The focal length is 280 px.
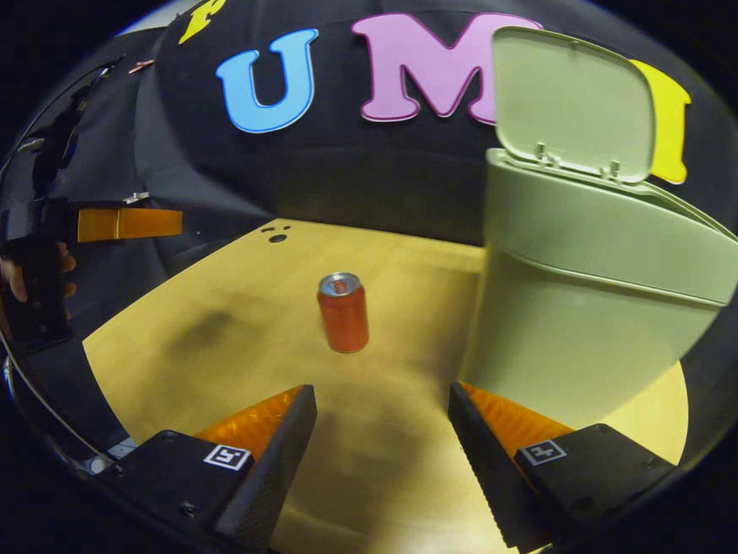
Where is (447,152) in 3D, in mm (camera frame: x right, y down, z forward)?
(150, -273, 457)

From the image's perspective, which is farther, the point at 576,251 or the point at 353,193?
the point at 353,193

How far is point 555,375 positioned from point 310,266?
0.541 meters

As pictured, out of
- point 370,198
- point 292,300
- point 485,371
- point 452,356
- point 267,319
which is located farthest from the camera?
point 370,198

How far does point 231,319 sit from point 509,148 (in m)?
0.528

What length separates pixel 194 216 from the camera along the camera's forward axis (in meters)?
0.809

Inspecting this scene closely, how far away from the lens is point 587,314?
0.368 ft

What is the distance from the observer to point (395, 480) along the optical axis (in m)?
0.202

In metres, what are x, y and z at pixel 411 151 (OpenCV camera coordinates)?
(0.085, -0.288, 0.486)

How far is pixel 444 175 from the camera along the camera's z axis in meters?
0.503

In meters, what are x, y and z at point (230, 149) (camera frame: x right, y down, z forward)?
(-0.414, -0.429, 0.642)

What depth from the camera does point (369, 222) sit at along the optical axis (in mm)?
707

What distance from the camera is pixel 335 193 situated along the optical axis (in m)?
0.667

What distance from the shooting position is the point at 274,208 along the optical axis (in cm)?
80.9

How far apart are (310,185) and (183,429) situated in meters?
0.677

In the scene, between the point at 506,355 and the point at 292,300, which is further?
the point at 292,300

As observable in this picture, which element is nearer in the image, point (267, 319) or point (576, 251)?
point (576, 251)

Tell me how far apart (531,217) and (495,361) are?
118mm

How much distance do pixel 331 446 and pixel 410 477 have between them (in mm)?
97

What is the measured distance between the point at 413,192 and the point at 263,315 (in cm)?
42.9

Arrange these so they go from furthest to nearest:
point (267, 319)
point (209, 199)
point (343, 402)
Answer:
point (209, 199)
point (267, 319)
point (343, 402)

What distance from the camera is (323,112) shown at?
0.474 metres

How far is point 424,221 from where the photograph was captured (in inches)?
24.87
